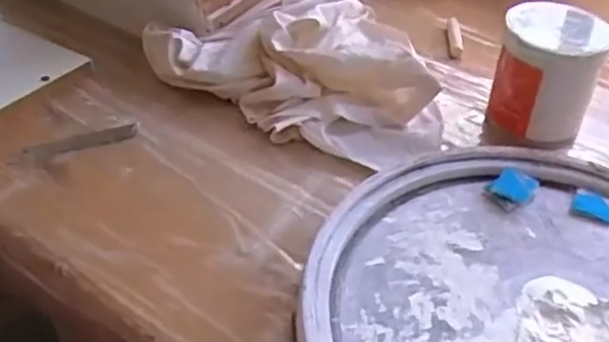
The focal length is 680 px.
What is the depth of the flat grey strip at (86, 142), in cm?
53.0
